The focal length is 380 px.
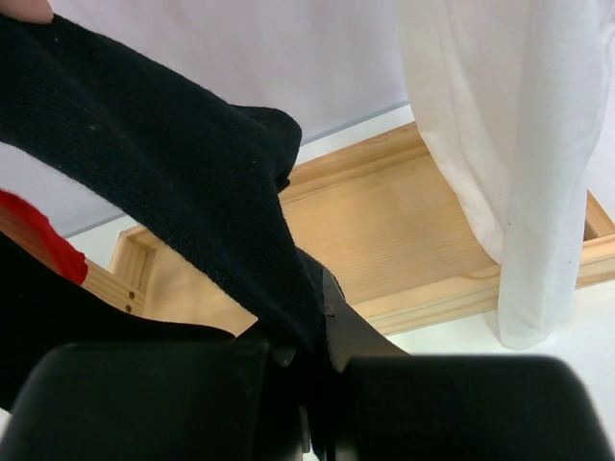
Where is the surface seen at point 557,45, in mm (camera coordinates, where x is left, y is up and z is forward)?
(-89, 67, 135)

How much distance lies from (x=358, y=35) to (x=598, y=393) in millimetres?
482

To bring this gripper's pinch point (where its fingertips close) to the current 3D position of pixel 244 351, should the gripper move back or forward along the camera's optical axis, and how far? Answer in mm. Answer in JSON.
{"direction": "back", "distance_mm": 114}

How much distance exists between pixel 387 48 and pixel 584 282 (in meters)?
0.39

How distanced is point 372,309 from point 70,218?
66.2 cm

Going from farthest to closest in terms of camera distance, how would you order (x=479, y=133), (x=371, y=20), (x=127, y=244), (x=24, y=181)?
(x=24, y=181), (x=127, y=244), (x=371, y=20), (x=479, y=133)

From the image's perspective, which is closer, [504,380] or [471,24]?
[504,380]

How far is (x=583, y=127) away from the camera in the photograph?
15.3 centimetres

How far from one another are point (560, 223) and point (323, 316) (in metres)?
0.16

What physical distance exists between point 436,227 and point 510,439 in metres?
0.41

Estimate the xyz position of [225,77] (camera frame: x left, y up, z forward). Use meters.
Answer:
(0.126, 0.223, 0.542)

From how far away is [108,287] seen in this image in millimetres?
478

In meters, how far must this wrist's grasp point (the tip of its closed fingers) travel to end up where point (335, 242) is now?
0.31

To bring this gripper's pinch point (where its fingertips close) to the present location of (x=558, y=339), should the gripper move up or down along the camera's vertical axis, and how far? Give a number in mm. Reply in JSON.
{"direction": "down", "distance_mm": 72}

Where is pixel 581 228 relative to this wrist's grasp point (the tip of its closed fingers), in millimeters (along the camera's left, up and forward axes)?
(-155, 21, 66)

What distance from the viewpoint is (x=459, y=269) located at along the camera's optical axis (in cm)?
37.7

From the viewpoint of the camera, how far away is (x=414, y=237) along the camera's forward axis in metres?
0.42

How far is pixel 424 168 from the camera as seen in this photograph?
47.0cm

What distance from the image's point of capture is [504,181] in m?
0.30

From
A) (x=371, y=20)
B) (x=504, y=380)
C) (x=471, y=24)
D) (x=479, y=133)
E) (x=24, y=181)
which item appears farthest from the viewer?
(x=24, y=181)

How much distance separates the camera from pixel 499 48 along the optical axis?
19.2 cm

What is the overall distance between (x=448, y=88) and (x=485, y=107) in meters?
0.07

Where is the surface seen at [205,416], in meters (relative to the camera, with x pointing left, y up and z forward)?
(0.009, -0.015, 0.031)

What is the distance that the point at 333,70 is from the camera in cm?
55.1

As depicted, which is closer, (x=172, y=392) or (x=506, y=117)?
(x=172, y=392)

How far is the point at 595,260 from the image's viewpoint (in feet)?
0.97
